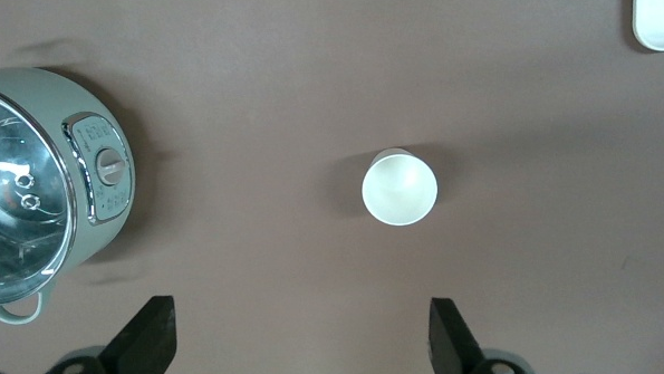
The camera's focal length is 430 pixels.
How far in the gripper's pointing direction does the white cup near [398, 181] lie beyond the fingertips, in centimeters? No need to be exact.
Looks like 31 cm.
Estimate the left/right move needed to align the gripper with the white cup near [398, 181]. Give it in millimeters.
Estimate: 86 mm to the right.
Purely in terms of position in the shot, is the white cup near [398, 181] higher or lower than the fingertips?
In the shot, the white cup near [398, 181] appears higher than the fingertips.
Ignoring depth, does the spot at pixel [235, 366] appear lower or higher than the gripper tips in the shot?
In the shot, the spot at pixel [235, 366] appears lower than the gripper tips.
